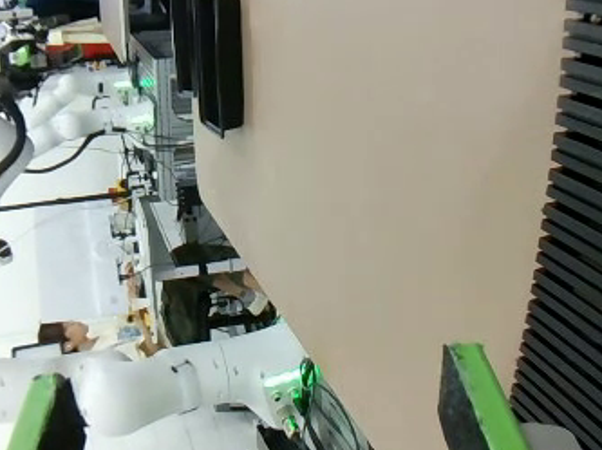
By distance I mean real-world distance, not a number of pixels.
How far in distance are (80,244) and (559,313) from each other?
2.661 meters

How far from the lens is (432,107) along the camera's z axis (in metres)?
0.389

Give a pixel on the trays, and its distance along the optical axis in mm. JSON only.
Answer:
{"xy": [217, 53], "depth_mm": 758}

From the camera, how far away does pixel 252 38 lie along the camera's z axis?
2.365 ft

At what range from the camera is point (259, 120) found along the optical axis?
2.437ft

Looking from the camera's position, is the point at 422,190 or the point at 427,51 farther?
the point at 422,190

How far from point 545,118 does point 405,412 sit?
268 millimetres

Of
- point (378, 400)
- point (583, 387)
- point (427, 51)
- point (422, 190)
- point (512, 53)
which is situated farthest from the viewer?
point (378, 400)

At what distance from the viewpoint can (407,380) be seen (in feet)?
1.543

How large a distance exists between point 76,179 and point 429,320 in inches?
118.29

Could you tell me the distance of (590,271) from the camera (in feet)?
0.835

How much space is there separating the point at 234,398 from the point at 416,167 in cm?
76.0

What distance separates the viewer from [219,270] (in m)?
2.880

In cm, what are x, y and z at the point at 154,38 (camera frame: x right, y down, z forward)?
(-65.7, -83.4, 281.7)

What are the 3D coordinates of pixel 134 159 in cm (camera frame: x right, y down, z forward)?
(-76.9, -29.9, 296.0)

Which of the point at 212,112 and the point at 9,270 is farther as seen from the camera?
the point at 9,270

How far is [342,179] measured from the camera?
0.539 meters

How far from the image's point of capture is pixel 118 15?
2.389 metres
